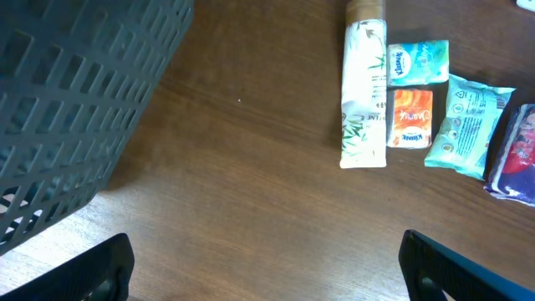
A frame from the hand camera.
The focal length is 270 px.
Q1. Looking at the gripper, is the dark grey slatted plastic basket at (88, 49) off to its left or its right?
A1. left

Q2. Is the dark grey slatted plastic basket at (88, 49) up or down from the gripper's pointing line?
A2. up

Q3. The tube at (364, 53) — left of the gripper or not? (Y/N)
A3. N

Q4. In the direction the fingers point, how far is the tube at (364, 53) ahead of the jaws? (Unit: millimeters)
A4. 277

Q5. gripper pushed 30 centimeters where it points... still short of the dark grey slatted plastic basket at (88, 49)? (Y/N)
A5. N

